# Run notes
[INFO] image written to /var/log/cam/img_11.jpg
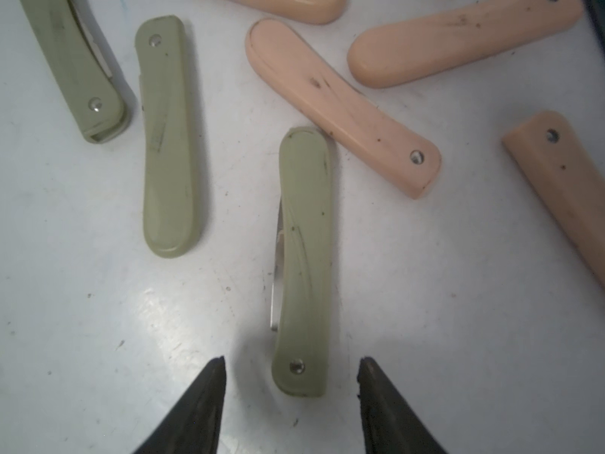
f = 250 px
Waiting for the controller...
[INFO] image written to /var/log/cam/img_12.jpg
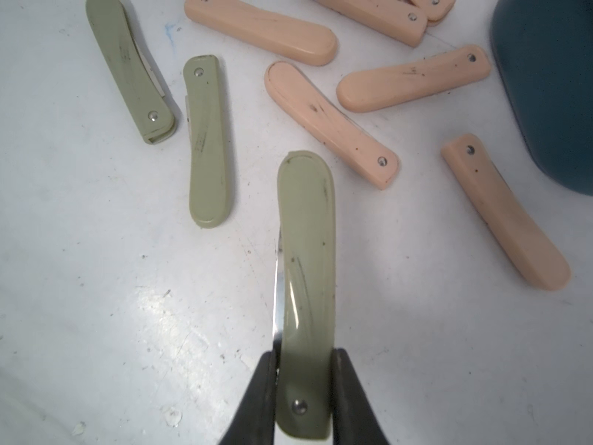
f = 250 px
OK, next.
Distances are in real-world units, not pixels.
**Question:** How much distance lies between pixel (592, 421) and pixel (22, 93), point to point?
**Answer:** 0.384 meters.

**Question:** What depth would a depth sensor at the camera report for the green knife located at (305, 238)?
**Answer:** 0.093 meters.

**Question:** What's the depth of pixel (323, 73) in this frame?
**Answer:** 0.163 meters.

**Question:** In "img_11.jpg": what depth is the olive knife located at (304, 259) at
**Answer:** 0.099 meters.

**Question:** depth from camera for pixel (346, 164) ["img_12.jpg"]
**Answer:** 0.155 meters.

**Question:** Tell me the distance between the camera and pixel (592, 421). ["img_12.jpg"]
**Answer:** 0.136 meters.

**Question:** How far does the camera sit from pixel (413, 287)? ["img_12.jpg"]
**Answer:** 0.145 meters.

